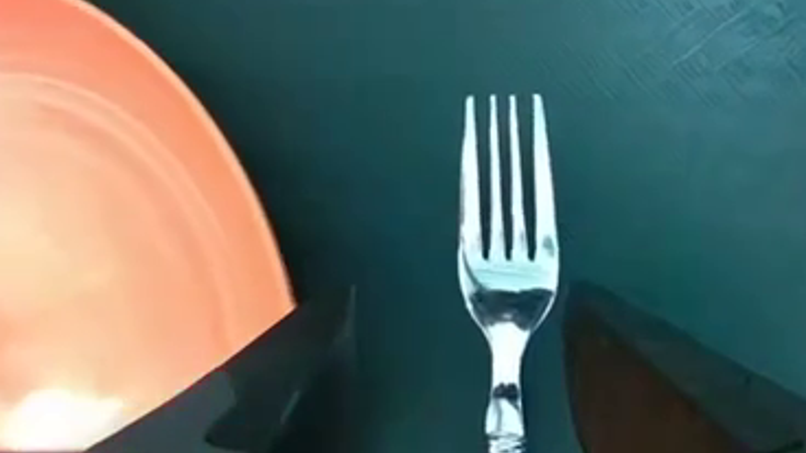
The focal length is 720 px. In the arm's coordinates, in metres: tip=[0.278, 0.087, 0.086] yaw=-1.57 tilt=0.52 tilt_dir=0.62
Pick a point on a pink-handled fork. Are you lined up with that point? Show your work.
Pink-handled fork: pixel (507, 263)
Going straight down, the gripper lands at: (537, 281)
Error right in the picture ≈ -0.008 m
Error up in the picture ≈ 0.005 m
Picture right, in the arm's axes = (cos(yaw), sin(yaw)) = (cos(-1.57), sin(-1.57)) = (0.001, -1.000)
Picture up, in the arm's axes = (-sin(yaw), cos(yaw)) = (1.000, 0.001)
Move = error right × picture right + error up × picture up = -0.008 × (0.001, -1.000) + 0.005 × (1.000, 0.001) = (0.005, 0.008) m
New position = tip + move = (0.278, 0.087) + (0.005, 0.008) = (0.283, 0.095) m
Length of the move = √(0.005² + 0.008²) = 0.009 m
Lined up (within 0.02 m)? 0.009 < 0.02, so yes
